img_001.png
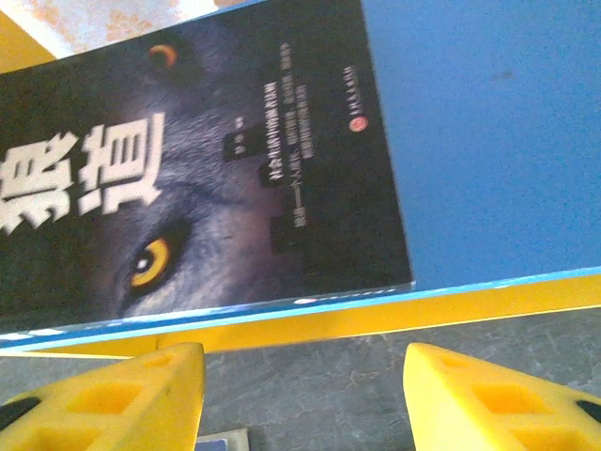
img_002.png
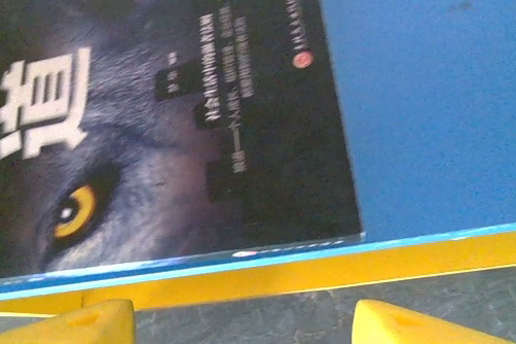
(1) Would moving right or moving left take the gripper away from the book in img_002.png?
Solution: right
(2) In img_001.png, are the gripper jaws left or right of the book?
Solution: right
